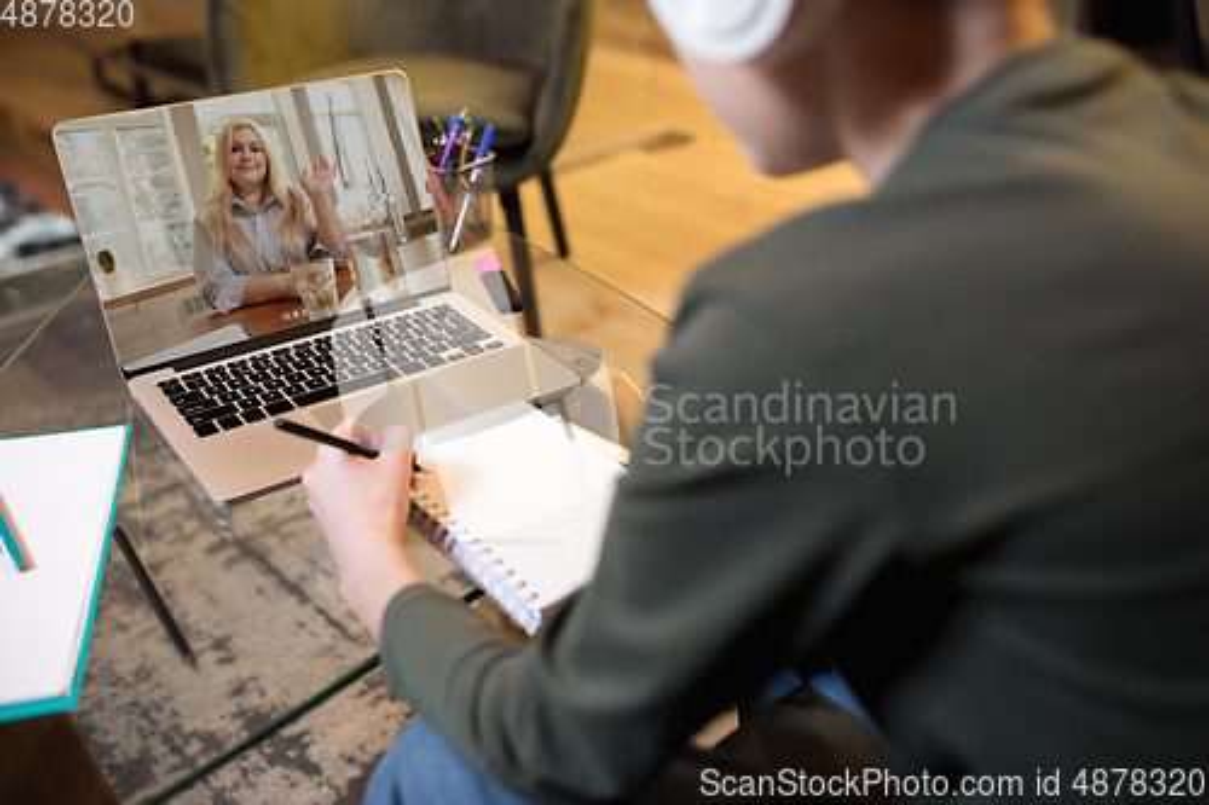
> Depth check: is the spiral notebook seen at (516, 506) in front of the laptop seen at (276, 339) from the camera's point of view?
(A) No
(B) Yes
B
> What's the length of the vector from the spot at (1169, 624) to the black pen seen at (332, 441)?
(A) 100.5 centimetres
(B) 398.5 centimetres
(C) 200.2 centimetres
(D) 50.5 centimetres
D
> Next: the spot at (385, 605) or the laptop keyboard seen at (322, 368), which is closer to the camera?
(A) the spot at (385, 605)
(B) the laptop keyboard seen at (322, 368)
A
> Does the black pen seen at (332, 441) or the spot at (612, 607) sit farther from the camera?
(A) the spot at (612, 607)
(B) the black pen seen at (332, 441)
B
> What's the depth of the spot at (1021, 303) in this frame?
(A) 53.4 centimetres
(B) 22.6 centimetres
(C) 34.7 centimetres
A
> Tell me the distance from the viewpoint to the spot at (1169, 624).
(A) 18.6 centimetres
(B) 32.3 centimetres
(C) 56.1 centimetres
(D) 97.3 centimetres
C
